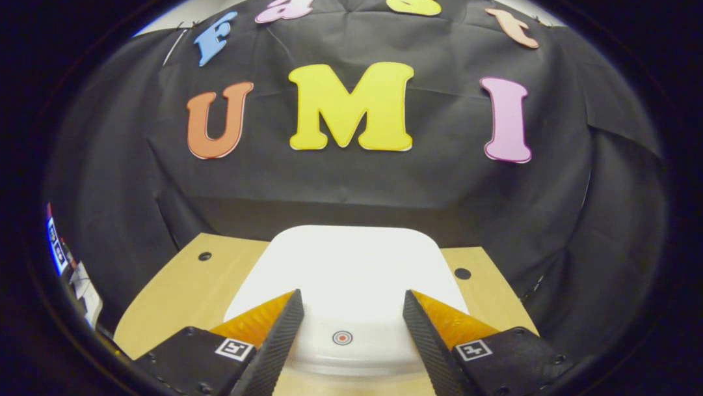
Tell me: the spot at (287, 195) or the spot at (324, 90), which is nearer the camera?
The spot at (324, 90), by the look of it.
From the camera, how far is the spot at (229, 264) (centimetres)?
Depth: 56.2 centimetres.
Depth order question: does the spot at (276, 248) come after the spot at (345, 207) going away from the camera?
no
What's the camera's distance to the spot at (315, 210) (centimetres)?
Depth: 64.5 centimetres.
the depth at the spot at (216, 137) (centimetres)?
That's 57.8 centimetres.
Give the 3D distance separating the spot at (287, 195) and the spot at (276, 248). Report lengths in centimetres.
Roughly 43.1 centimetres.
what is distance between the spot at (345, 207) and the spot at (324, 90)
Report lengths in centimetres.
I'd say 39.9 centimetres.
